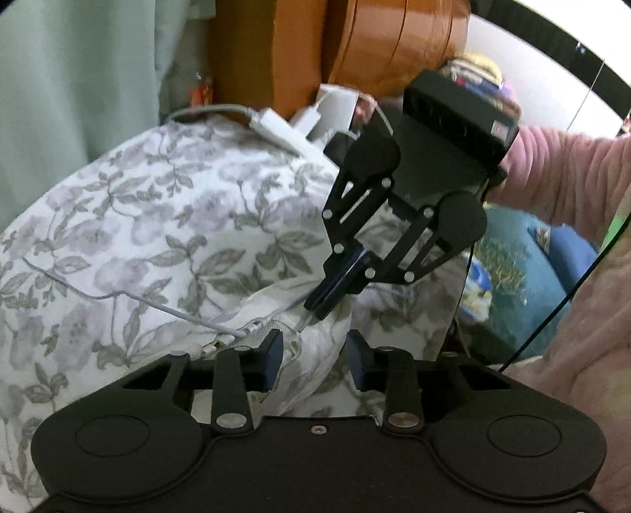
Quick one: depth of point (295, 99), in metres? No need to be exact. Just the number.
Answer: 0.45
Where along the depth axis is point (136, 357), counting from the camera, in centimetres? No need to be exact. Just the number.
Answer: 22
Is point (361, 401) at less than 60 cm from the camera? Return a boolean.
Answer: true
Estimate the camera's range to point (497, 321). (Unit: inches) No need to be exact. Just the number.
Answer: 17
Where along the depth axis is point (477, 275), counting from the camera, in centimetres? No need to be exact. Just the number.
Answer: 48
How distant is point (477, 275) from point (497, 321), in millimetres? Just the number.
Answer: 93
